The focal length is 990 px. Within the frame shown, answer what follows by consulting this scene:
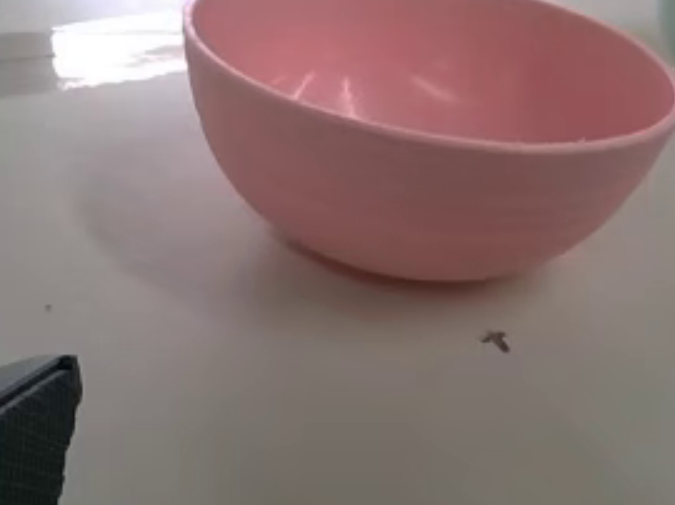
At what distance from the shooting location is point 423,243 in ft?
0.756

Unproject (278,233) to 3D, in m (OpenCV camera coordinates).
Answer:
(-0.016, -0.005, 0.266)

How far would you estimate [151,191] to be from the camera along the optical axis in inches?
10.93

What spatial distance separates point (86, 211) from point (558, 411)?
0.135 meters

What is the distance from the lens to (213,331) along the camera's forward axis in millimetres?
225

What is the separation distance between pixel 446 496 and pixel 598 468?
0.115 feet

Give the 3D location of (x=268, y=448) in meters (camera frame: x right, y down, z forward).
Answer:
(-0.014, 0.039, 0.193)

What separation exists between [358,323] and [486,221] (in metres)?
0.039

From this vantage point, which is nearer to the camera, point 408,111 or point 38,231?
point 38,231

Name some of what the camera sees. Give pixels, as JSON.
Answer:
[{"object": "pink bowl", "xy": [431, 116]}]

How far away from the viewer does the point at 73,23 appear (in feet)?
1.269

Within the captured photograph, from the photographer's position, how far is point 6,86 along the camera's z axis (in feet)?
1.075

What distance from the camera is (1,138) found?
0.295 m

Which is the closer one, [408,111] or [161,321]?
[161,321]

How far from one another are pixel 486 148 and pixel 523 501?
7.3 cm

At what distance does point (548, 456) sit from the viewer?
0.665 feet

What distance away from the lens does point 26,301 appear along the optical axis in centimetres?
22.6
